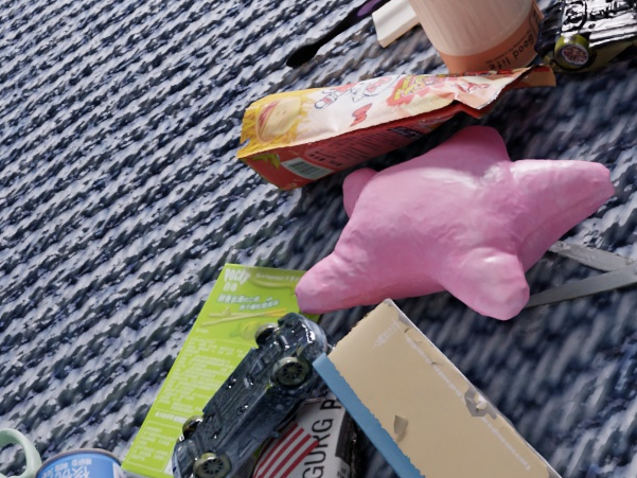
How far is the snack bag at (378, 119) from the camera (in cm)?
67.4
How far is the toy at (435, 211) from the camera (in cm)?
60.8
